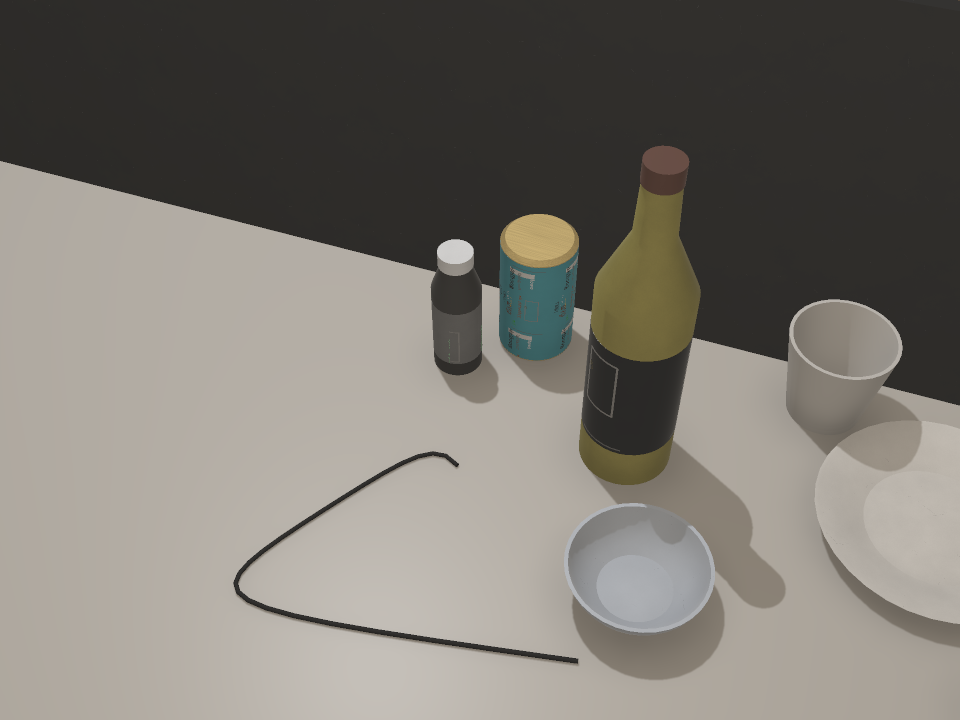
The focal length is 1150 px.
Looking through the camera, the bowl at column 639, row 568 is about 34.5 in away.
From the viewpoint of this photo, the can at column 537, row 286 is 37.5 in away.
Between the bottle at column 641, row 333 and the cup at column 839, row 351, the distance is 10.5 in.
The can at column 537, row 286 and the spot at column 889, row 338 are 11.4 in apart.
Looking through the camera, the bottle at column 641, row 333 is about 31.6 in away.
The estimated depth of the cup at column 839, row 351 from the camera is 38.7 in.
From the camera's viewpoint, the farther of the spot at column 783, row 336 and the spot at column 595, row 402 is the spot at column 783, row 336.
In this image, the depth of the spot at column 956, row 185 is roughly 49.1 in.
